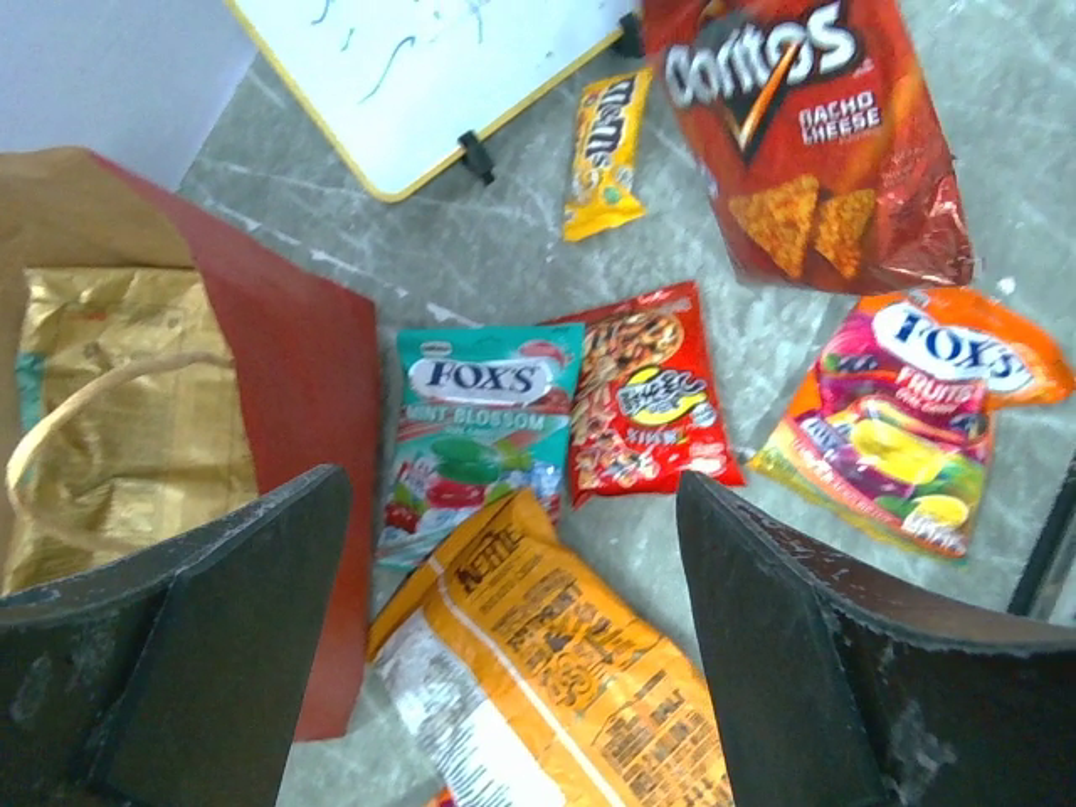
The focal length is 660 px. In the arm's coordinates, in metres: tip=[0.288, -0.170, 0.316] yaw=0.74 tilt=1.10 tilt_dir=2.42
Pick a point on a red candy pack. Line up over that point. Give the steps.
Red candy pack: at (648, 395)
Spot straight below the gripper: (636, 535)
Error right in the picture ≈ 0.012 m
Error up in the picture ≈ 0.087 m
Picture right, in the arm's axes = (cos(yaw), sin(yaw)) = (cos(0.74), sin(0.74)) = (0.738, 0.674)
Picture up, in the arm's axes = (-sin(yaw), cos(yaw)) = (-0.674, 0.738)
Move = error right × picture right + error up × picture up = 0.012 × (0.738, 0.674) + 0.087 × (-0.674, 0.738) = (-0.050, 0.072) m
New position = tip + move = (0.288, -0.170) + (-0.050, 0.072) = (0.238, -0.098) m
Length of the move = √((-0.050)² + 0.072²) = 0.088 m
Lined up to begin with (within 0.02 m)? 0.088 ≥ 0.02, so no
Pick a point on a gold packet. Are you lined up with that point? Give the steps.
Gold packet: at (120, 389)
Spot straight below the gripper: (636, 535)
Error right in the picture ≈ -0.315 m
Error up in the picture ≈ 0.086 m
Picture right, in the arm's axes = (cos(yaw), sin(yaw)) = (cos(0.74), sin(0.74)) = (0.738, 0.674)
Picture up, in the arm's axes = (-sin(yaw), cos(yaw)) = (-0.674, 0.738)
Move = error right × picture right + error up × picture up = -0.315 × (0.738, 0.674) + 0.086 × (-0.674, 0.738) = (-0.290, -0.149) m
New position = tip + move = (0.288, -0.170) + (-0.290, -0.149) = (-0.002, -0.319) m
Length of the move = √((-0.290)² + (-0.149)²) = 0.326 m
Lined up (within 0.02 m)? 0.326 ≥ 0.02, so no
